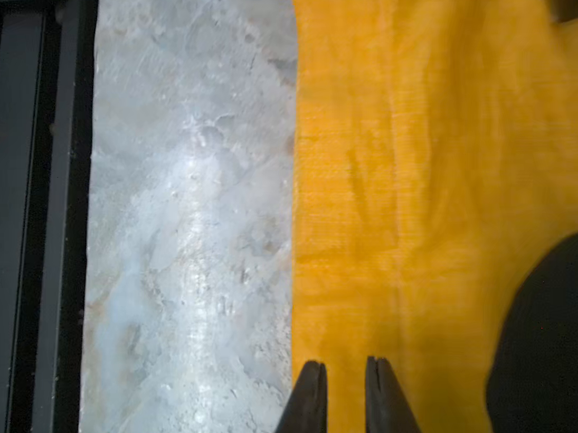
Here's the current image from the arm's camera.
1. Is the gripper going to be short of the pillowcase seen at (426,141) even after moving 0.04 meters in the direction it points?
yes
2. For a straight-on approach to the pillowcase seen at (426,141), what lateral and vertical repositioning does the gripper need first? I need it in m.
right 0.037 meters, up 0.035 meters
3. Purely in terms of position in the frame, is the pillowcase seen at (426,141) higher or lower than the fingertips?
higher
